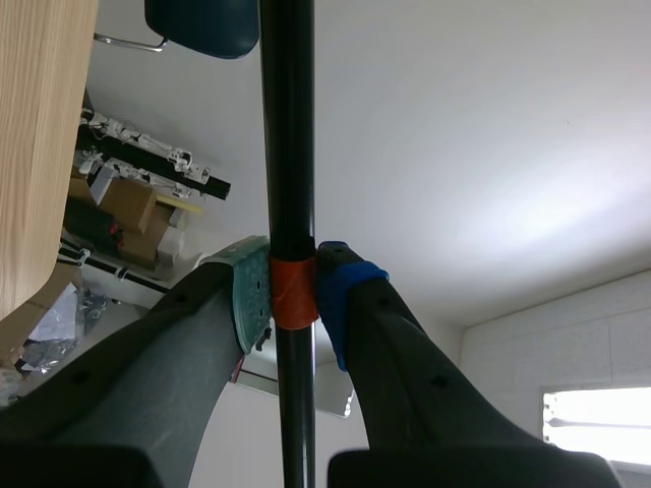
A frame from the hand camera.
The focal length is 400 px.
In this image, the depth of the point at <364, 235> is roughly 211.4 cm.
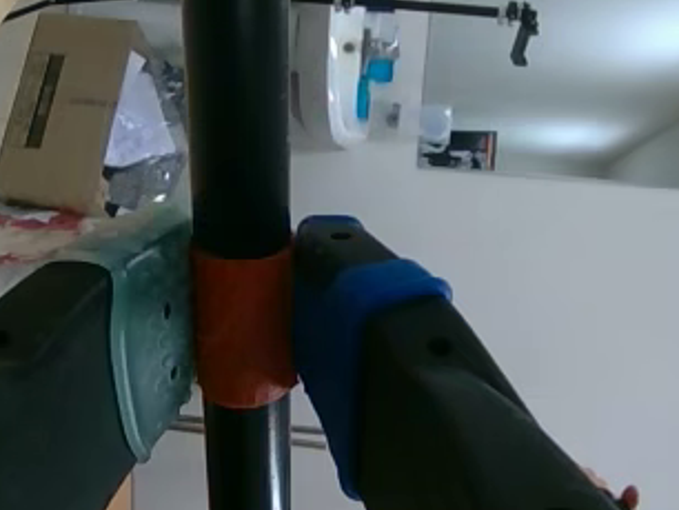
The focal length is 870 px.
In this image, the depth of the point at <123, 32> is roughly 202.5 cm.
